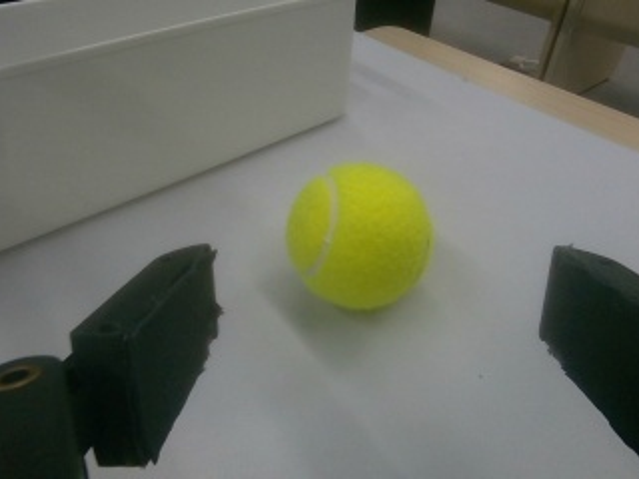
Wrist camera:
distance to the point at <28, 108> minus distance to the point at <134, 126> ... -0.04 m
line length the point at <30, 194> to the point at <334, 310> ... 0.17 m
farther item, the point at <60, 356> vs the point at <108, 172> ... the point at <108, 172>
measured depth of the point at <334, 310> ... 0.21 m
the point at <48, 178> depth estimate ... 0.23 m
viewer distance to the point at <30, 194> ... 0.23 m
